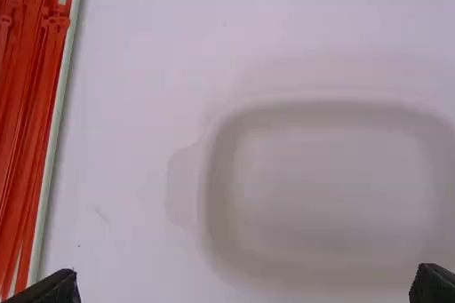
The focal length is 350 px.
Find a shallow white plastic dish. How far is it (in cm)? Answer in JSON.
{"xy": [328, 189], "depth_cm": 28.0}
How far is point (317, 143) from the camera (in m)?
0.28
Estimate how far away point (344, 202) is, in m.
0.28
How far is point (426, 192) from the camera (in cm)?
27.0
